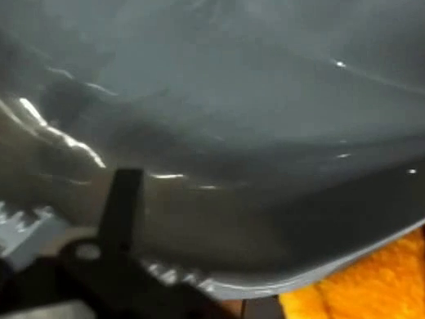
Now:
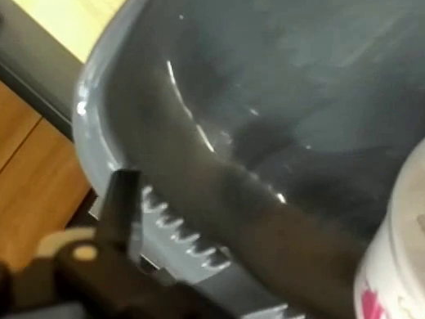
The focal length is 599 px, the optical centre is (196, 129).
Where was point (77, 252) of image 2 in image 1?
on the gripper
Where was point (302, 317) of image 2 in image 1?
hidden
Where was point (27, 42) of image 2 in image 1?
out of view
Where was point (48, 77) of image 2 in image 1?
out of view
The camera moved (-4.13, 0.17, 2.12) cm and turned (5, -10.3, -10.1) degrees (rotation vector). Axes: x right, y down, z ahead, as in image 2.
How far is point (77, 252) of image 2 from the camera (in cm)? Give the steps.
Same point in image 1: it moves with the camera, so can't triangulate
Depth by eye ≈ 11.6 cm
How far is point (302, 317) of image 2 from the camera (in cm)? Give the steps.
Same point in image 1: hidden, so can't triangulate
Depth by eye ≈ 22.1 cm
